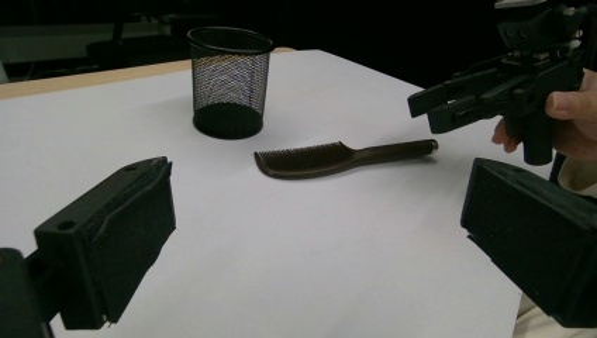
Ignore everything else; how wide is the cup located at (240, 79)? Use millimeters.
76
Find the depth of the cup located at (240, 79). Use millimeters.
304
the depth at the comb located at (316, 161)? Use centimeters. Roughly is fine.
32
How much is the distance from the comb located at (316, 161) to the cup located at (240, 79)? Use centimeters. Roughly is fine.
11
